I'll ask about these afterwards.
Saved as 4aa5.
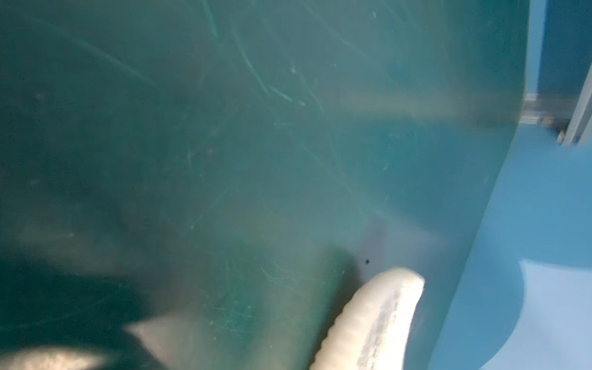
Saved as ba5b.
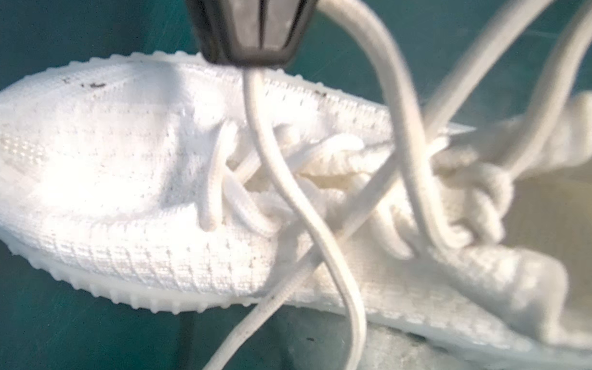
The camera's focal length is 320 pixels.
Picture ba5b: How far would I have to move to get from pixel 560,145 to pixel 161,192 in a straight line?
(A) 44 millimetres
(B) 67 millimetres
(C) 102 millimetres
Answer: C
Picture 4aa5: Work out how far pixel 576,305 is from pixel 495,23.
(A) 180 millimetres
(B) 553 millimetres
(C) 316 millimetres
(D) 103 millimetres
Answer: B
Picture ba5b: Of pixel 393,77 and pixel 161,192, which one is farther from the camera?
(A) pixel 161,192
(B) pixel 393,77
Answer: A
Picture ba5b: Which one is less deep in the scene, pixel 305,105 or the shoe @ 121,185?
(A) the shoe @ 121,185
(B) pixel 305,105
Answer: A
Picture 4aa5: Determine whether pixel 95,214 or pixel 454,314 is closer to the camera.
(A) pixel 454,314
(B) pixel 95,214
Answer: B
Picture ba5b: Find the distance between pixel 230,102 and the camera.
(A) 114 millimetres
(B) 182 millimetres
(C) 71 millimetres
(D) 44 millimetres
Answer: A
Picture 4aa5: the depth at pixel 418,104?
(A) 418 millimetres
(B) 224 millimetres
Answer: B
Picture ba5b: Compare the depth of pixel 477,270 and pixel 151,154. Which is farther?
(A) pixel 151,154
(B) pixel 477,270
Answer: A
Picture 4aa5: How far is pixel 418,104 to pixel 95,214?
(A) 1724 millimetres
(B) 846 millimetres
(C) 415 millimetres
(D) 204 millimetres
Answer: D
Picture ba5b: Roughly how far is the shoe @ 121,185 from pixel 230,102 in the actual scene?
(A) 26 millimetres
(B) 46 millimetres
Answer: B
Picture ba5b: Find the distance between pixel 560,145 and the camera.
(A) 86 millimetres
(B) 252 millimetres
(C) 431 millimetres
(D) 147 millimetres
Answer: A
